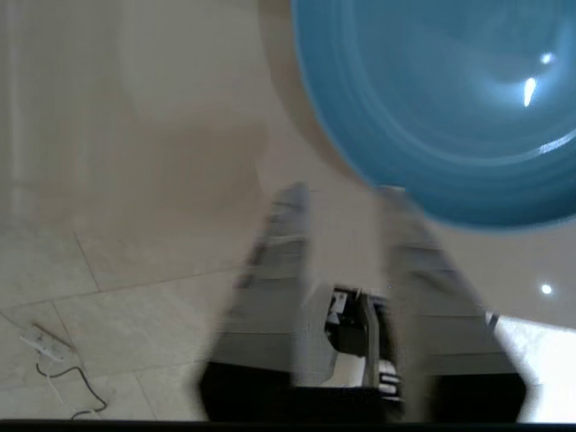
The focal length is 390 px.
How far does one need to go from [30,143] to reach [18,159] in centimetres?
1.3

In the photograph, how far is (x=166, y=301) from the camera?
53.01 inches

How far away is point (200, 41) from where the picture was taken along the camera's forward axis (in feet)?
0.61

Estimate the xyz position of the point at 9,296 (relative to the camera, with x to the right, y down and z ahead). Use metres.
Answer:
(-0.962, 0.280, 1.397)

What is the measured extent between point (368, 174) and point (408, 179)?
24mm

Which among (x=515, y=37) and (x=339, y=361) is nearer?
(x=515, y=37)

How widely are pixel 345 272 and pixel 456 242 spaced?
64mm

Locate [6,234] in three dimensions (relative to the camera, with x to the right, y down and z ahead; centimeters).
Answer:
(-89.6, 6.1, 129.3)

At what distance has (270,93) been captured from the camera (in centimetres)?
19.2

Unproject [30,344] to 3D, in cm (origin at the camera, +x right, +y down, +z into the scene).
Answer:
(-94.3, 47.3, 147.5)

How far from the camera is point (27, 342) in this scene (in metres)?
1.47

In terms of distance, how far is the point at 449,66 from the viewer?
0.600ft

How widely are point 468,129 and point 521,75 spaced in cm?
3.4

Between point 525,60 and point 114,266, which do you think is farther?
point 114,266

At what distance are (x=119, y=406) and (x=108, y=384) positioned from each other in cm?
11.7

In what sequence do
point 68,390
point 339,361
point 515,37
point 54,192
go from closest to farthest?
point 515,37 < point 54,192 < point 339,361 < point 68,390

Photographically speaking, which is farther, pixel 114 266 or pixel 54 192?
pixel 114 266

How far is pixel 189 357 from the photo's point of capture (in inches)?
56.38

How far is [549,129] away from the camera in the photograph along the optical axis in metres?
0.19

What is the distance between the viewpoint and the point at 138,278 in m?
1.32

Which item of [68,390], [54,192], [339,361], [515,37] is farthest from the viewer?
[68,390]

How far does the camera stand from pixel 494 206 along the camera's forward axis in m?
0.19

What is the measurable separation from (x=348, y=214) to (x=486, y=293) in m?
0.09
